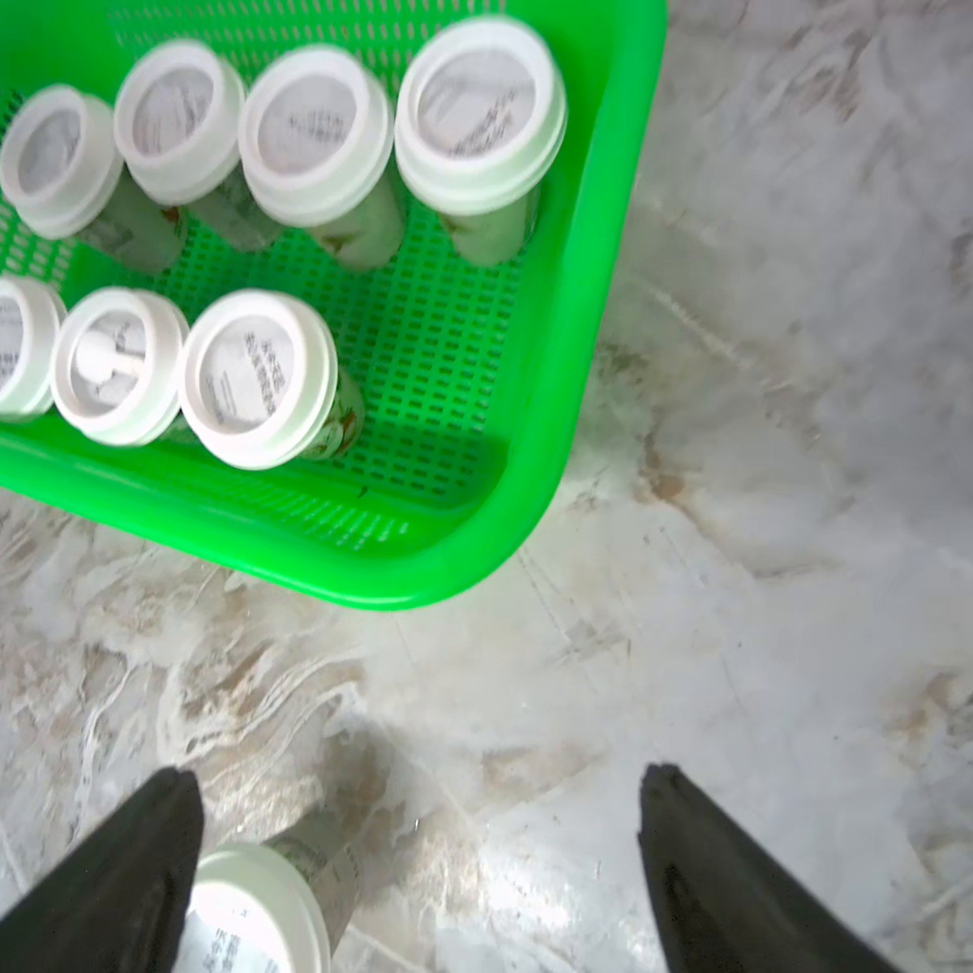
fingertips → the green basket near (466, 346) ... 23 centimetres
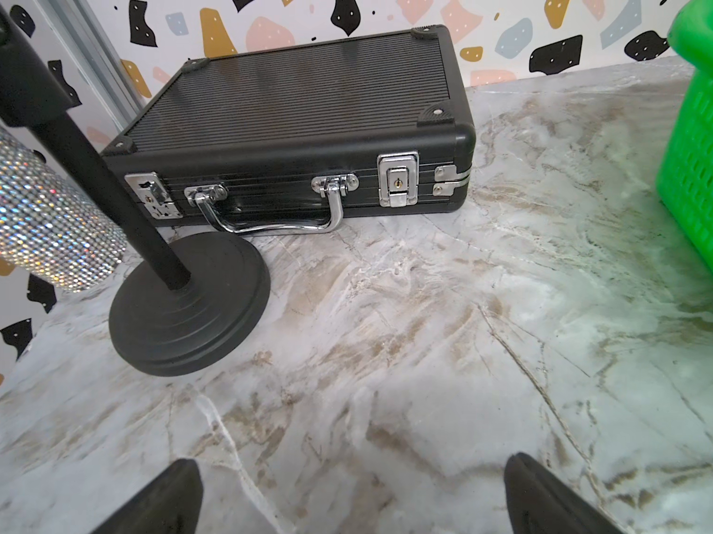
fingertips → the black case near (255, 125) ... 24 centimetres
